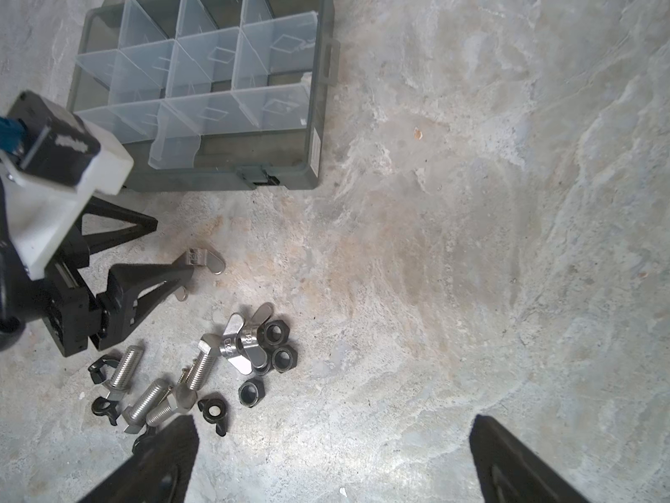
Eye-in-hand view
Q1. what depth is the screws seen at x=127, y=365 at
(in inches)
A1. 11.2 in

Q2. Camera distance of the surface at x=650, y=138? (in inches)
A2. 8.9 in

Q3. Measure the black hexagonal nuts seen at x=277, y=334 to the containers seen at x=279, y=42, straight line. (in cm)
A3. 26.3 cm

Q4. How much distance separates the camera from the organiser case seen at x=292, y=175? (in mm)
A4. 248 mm

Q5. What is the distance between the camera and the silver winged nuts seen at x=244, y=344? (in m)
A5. 0.256 m

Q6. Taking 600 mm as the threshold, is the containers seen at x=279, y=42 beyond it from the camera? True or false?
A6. False

